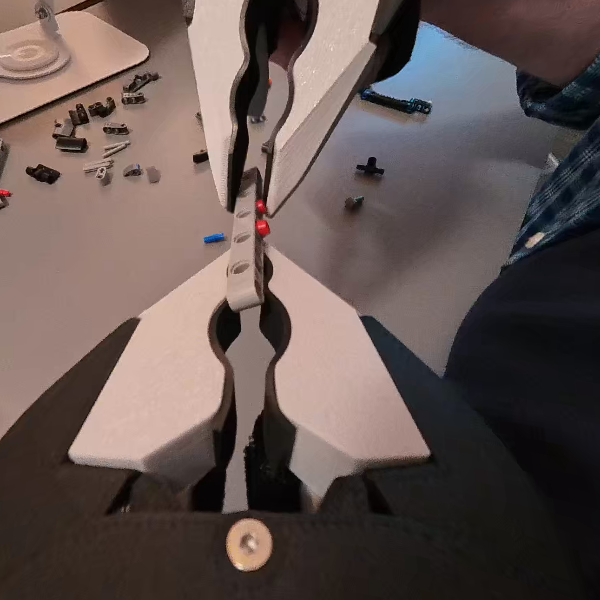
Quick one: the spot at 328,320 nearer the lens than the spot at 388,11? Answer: Yep
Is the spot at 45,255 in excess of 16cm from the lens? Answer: Yep
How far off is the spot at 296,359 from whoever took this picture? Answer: 8.4cm
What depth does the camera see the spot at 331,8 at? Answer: 11.8cm
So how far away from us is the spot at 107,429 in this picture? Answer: 6.5cm
